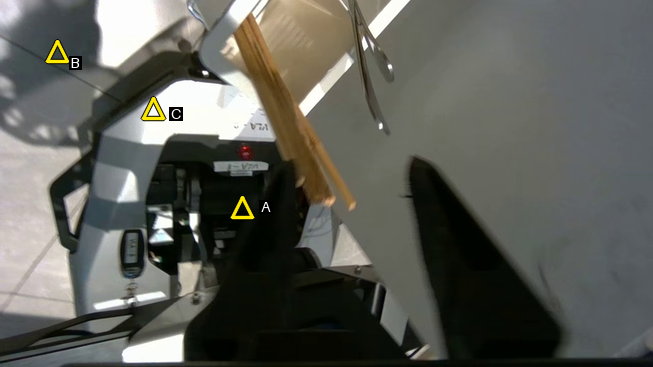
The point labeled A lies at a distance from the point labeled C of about 11.4 inches.
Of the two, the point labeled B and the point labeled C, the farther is the point labeled B.
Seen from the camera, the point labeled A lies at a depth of 28.8 inches.
